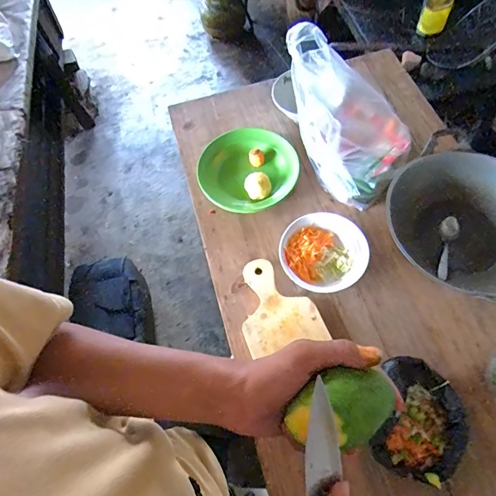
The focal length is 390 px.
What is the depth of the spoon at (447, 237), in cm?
71.7
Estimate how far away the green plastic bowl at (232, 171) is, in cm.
84.2
